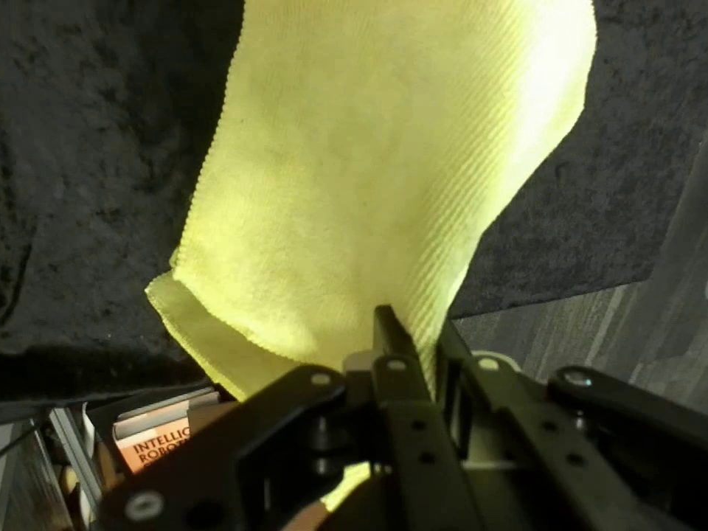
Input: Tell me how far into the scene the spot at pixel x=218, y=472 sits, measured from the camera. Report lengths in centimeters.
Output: 9.0 centimeters
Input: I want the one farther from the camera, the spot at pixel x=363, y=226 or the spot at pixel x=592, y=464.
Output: The spot at pixel x=363, y=226
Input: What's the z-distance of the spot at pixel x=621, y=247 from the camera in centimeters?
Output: 50.7 centimeters
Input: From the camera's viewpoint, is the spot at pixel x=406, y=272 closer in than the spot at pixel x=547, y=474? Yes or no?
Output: No
